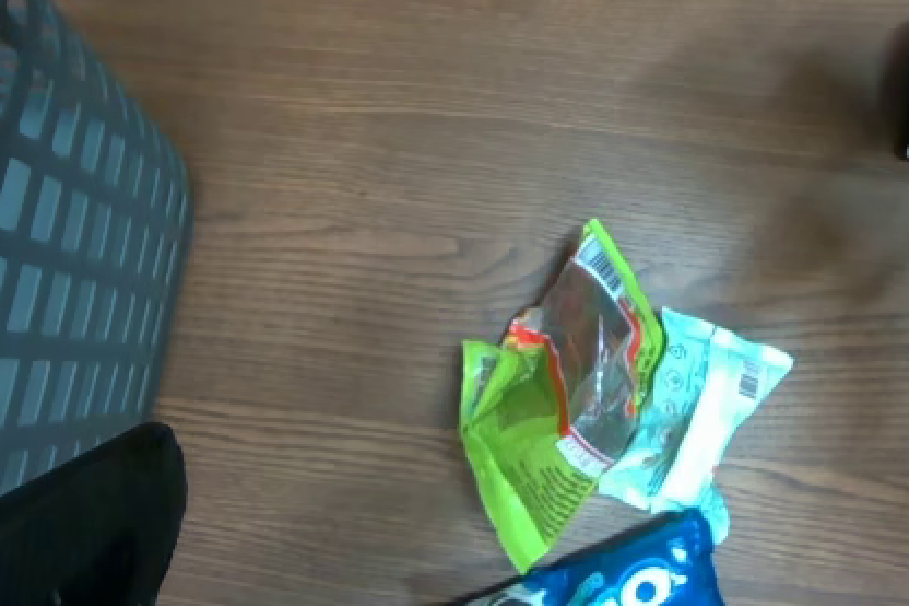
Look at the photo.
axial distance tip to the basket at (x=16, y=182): 0.175 m
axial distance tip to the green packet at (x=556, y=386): 0.252 m
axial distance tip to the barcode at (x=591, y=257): 0.305 m
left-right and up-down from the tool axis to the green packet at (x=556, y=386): 0.005 m to the right, 0.195 m down
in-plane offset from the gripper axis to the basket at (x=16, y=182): 0.203 m to the left, 0.035 m down
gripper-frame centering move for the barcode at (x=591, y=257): 0.026 m to the right, 0.140 m down
